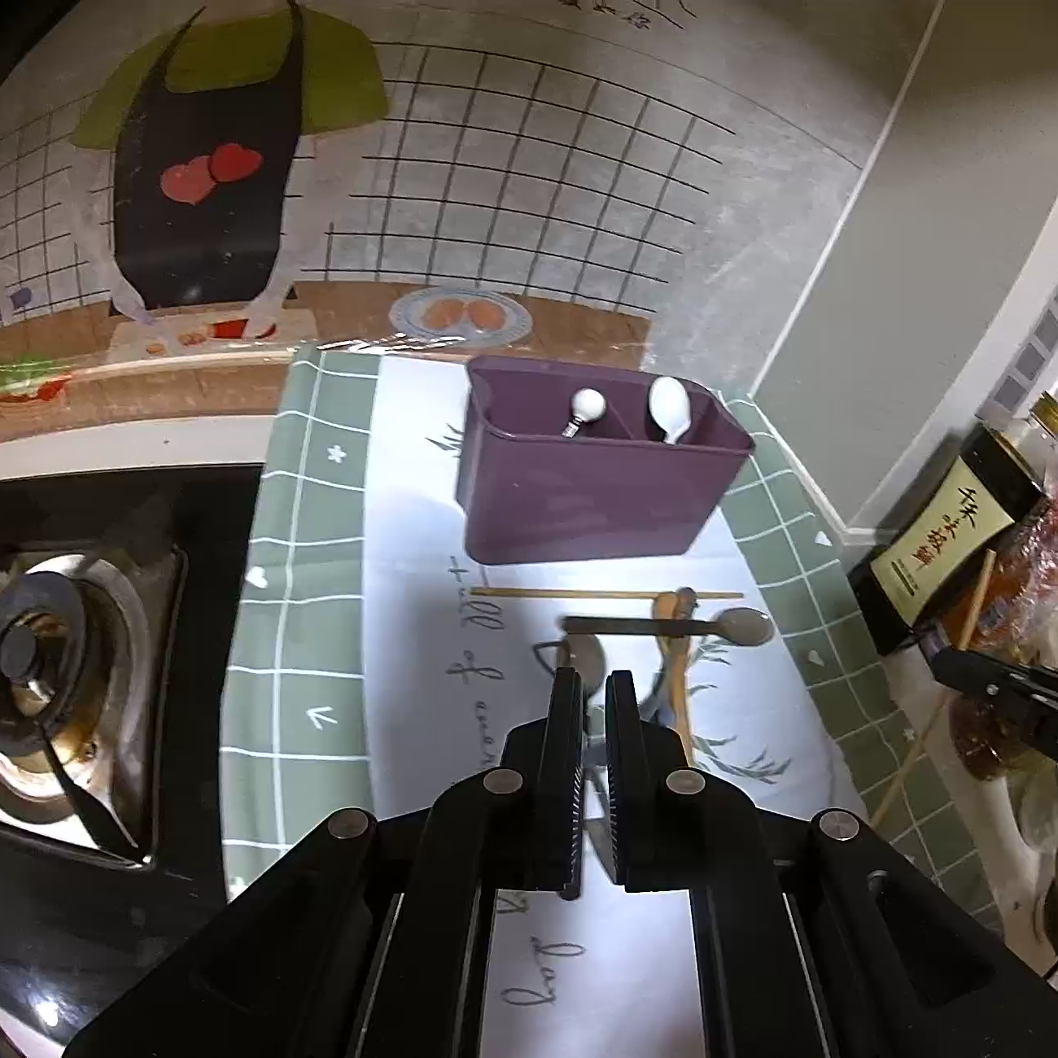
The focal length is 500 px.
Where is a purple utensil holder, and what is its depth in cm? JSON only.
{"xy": [588, 496], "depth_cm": 30.5}
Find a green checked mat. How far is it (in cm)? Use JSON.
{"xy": [303, 570], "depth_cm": 27.1}
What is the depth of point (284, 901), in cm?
4.3
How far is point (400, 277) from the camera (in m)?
0.321
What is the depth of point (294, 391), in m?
0.309
